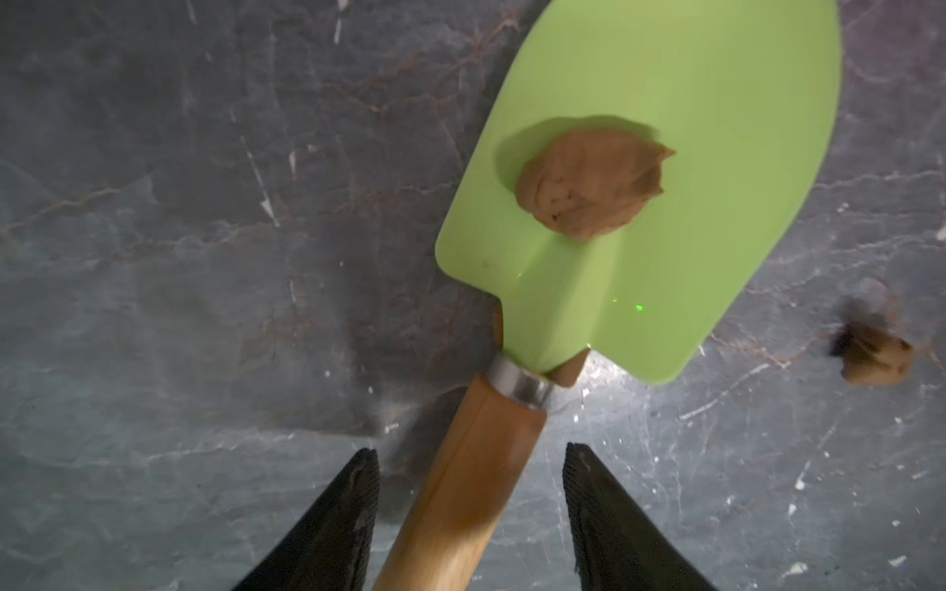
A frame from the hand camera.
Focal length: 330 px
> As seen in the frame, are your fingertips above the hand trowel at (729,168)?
no
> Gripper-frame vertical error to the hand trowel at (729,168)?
up: 7.5 cm
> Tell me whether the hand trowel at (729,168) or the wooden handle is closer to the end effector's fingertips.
wooden handle
